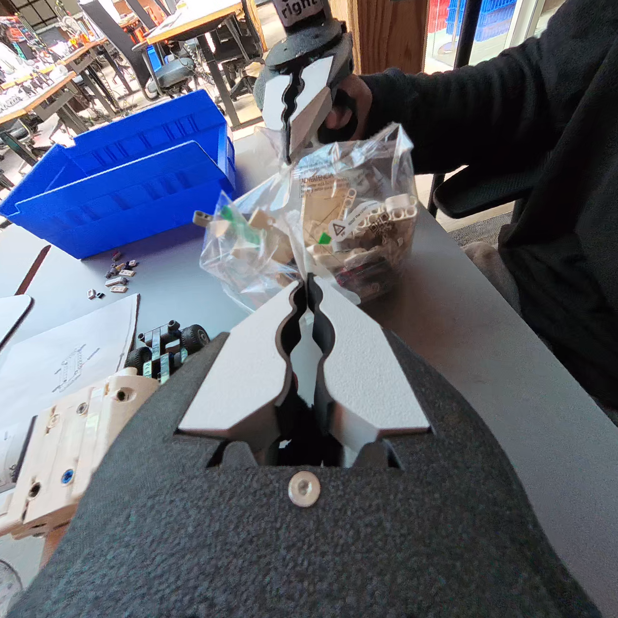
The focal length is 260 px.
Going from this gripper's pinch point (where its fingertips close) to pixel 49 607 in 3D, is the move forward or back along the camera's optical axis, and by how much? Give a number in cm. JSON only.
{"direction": "back", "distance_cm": 11.4}

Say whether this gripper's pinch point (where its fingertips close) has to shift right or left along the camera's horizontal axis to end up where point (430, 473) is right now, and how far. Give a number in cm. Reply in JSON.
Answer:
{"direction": "right", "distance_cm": 2.6}

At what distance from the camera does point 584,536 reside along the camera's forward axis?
0.451 feet

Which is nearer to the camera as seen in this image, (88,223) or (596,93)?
(596,93)

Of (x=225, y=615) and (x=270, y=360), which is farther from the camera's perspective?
(x=270, y=360)

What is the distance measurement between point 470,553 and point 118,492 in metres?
0.066

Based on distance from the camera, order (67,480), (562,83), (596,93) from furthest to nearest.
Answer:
(562,83), (596,93), (67,480)

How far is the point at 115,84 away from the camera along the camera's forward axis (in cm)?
495.0

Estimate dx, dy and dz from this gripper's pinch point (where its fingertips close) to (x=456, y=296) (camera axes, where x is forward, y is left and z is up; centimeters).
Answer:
(7.8, -13.2, -0.3)

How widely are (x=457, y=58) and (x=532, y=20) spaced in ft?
6.230

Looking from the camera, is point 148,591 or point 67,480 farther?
point 67,480

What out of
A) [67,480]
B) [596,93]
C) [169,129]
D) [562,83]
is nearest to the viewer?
[67,480]

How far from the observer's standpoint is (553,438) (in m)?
0.162

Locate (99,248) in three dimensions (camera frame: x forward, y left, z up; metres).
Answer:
(0.405, 0.327, 0.094)

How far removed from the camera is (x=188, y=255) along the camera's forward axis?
35.7 centimetres

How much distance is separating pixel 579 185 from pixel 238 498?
1.360ft

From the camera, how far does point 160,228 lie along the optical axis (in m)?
0.397

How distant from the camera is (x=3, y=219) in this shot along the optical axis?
2.507 m

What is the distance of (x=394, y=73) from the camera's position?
30.0 cm

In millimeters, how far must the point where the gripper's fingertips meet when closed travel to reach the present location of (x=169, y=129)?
494

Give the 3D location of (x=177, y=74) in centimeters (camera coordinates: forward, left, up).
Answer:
(235.2, 119.0, 212.8)

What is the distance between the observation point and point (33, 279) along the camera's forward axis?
41.6 cm

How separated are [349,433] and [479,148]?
0.422 m

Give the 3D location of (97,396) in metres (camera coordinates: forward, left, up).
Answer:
(0.139, 0.114, -0.047)

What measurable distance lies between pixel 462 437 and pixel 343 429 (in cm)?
2.9

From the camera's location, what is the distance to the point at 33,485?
120mm

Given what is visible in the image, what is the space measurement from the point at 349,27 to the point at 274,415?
811 millimetres
